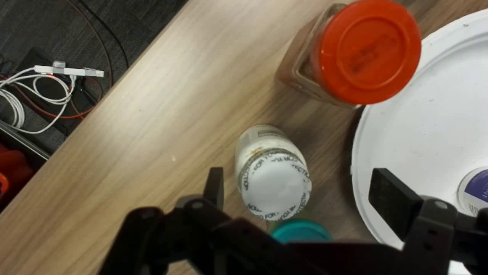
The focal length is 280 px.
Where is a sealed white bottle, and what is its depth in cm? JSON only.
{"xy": [275, 185], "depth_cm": 15.3}
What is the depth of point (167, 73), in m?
0.221
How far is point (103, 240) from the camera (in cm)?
25.2
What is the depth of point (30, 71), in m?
1.244
